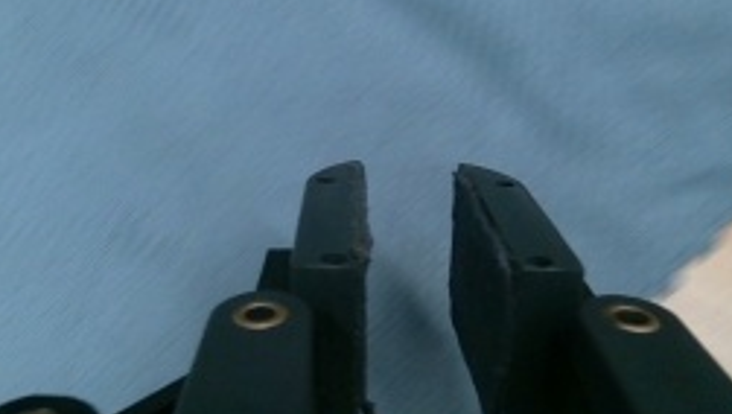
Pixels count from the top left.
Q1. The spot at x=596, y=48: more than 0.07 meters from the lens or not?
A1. Yep

